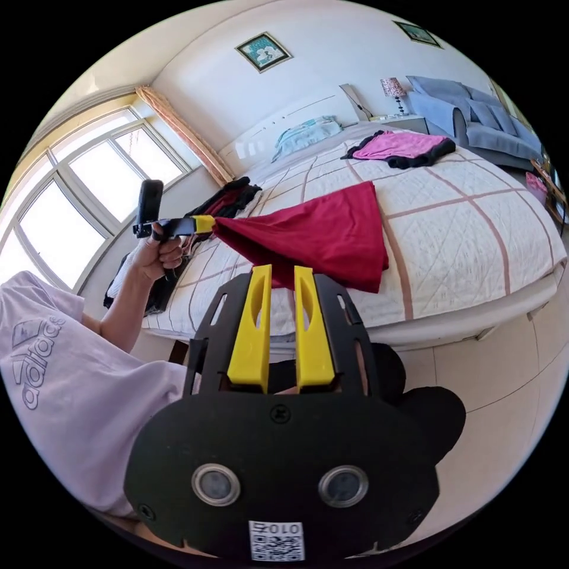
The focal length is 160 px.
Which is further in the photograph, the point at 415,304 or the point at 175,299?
the point at 175,299

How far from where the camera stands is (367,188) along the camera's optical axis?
31.1 cm

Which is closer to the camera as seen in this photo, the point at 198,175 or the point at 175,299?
the point at 175,299

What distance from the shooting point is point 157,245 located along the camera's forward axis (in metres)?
0.229

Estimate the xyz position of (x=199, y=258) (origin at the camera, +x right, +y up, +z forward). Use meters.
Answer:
(-0.378, 0.135, 0.678)

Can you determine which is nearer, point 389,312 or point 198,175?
point 389,312

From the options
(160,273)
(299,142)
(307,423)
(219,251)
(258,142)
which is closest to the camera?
(307,423)

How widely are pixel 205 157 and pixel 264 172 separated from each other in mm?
1132

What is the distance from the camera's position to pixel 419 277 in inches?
7.32

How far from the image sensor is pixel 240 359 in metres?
0.065

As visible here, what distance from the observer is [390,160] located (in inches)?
12.97

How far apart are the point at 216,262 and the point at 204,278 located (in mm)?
69

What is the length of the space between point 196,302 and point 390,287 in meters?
0.506

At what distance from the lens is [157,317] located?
677 millimetres

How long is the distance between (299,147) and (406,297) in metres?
1.865

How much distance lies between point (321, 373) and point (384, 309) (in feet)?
0.677

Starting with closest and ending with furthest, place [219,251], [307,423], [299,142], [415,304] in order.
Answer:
1. [307,423]
2. [415,304]
3. [219,251]
4. [299,142]

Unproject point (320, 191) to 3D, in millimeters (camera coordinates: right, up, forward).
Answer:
(115, 303, 455)

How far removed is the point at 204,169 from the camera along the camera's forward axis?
1792 millimetres

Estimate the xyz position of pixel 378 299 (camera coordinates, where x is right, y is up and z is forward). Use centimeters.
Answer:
(13.9, -1.6, 22.1)

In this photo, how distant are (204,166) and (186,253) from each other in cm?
184.1

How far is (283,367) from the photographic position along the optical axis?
304 millimetres

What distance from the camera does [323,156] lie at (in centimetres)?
73.0
